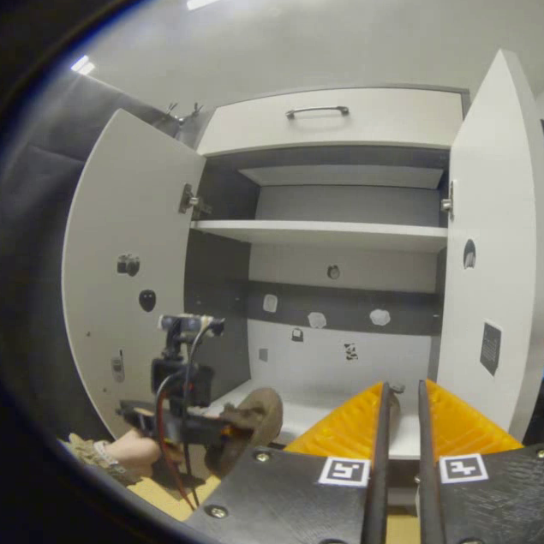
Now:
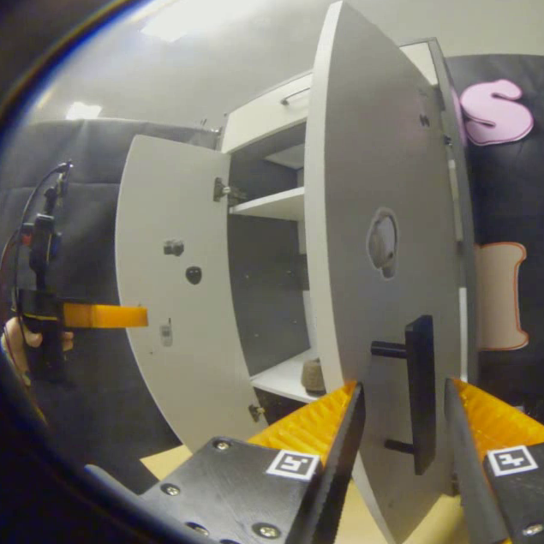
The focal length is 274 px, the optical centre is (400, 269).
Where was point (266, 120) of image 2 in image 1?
[265, 130]
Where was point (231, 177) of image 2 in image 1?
[201, 186]
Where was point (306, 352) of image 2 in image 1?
[248, 382]
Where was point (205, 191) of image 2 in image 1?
[172, 197]
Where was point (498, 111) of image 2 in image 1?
hidden
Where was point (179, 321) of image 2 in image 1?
[130, 354]
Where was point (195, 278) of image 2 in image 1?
[148, 304]
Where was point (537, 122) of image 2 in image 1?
hidden
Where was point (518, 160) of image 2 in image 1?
hidden
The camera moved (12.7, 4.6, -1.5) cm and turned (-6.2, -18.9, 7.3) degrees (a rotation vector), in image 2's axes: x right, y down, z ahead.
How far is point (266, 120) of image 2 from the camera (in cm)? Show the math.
Same point in image 1: (265, 130)
Lens distortion: too large to triangulate
Estimated depth ≈ 44.3 cm
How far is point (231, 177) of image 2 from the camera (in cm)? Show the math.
Same point in image 1: (201, 186)
Lens distortion: too large to triangulate
Estimated depth ≈ 51.2 cm
